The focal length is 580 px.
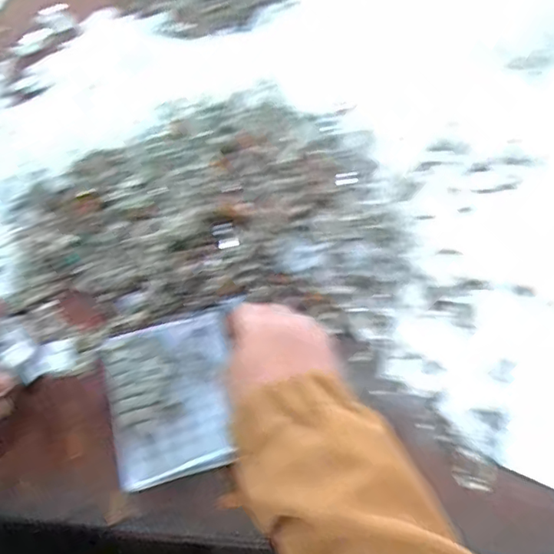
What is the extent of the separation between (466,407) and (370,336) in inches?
3.57

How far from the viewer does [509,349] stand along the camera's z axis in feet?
1.543

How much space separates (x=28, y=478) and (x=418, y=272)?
1.156 ft

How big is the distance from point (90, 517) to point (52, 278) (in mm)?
209

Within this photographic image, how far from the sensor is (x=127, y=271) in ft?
1.603

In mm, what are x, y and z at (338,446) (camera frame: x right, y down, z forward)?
(34, 94, 318)

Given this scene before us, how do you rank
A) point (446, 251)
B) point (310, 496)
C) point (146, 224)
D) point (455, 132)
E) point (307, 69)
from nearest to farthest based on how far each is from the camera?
point (310, 496)
point (146, 224)
point (446, 251)
point (455, 132)
point (307, 69)

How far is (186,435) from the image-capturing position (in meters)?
0.422

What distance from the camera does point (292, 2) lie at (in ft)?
2.856

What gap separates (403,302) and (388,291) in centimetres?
1.6

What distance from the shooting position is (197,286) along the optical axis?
0.477 meters

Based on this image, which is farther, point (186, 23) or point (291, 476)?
point (186, 23)

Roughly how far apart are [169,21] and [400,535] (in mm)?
781

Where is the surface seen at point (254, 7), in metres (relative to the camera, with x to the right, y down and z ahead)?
(-0.032, -0.387, 0.829)

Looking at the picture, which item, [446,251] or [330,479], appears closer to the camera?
[330,479]

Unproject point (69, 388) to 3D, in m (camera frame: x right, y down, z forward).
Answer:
(-0.161, 0.087, 0.448)

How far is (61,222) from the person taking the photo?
0.522 meters

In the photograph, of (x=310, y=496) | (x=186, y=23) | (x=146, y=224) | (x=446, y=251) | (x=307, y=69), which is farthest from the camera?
(x=307, y=69)

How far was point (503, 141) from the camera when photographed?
0.652 meters

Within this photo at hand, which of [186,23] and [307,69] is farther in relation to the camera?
[307,69]

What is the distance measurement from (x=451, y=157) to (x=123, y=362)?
40.5cm

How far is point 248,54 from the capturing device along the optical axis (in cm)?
85.1

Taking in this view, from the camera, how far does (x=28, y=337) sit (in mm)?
471
